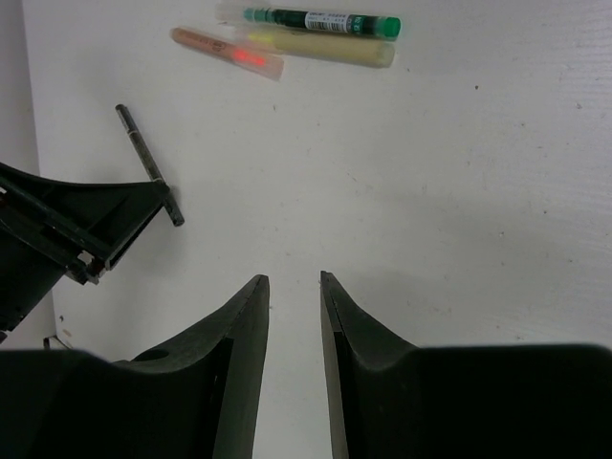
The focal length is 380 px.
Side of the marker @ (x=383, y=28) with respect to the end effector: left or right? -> Right, no doubt.
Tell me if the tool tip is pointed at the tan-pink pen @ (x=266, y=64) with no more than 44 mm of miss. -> yep
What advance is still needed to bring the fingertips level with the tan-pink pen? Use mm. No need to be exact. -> 167 mm.
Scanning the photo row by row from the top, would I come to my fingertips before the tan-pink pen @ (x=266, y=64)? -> Nope.
